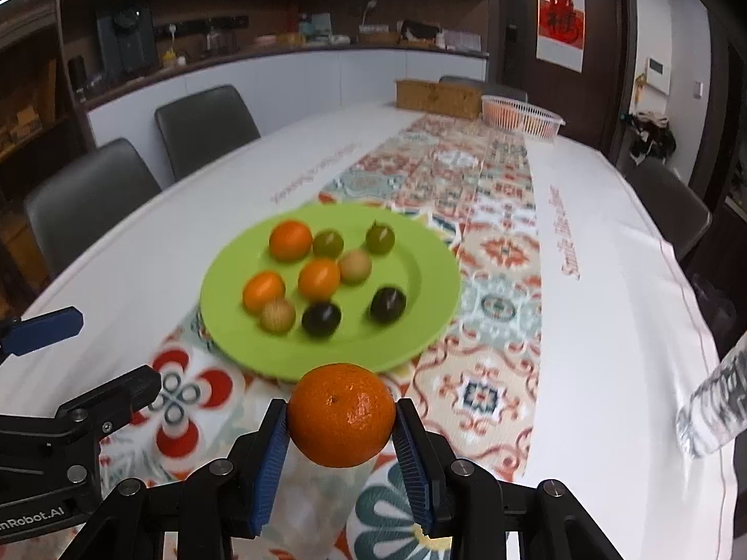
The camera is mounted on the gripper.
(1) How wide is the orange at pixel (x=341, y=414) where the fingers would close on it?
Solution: approximately 38 millimeters
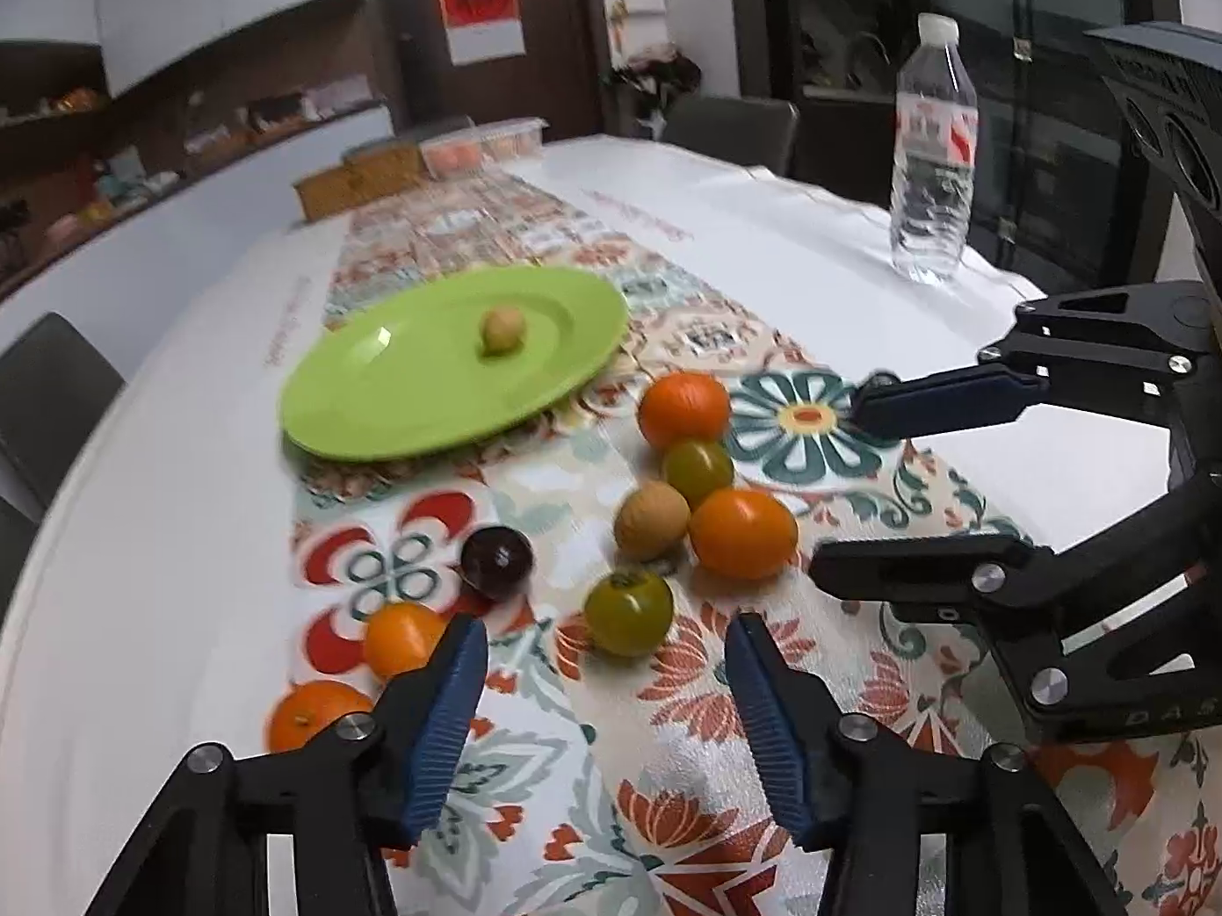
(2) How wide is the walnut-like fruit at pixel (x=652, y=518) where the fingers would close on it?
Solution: approximately 28 millimeters
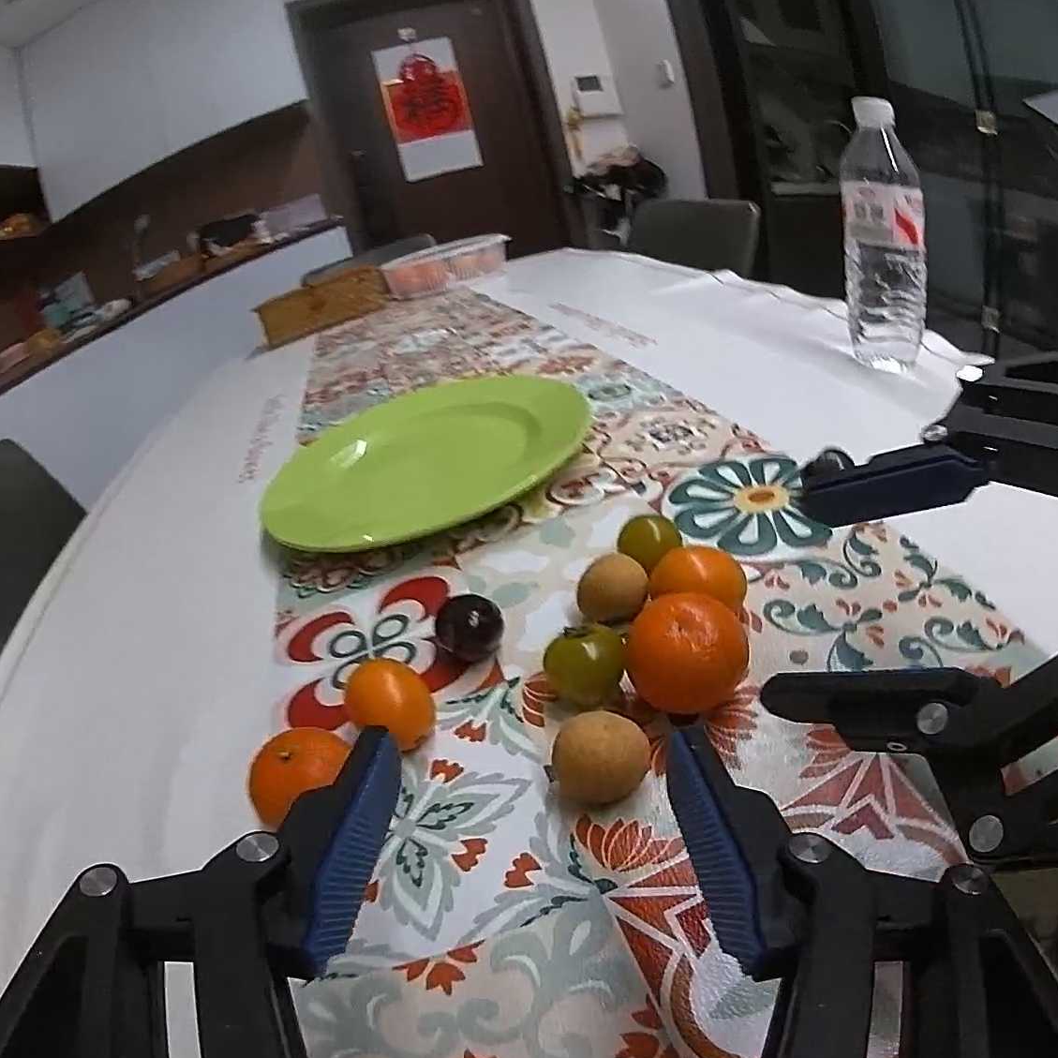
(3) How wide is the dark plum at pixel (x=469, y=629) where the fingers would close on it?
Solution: approximately 26 millimeters
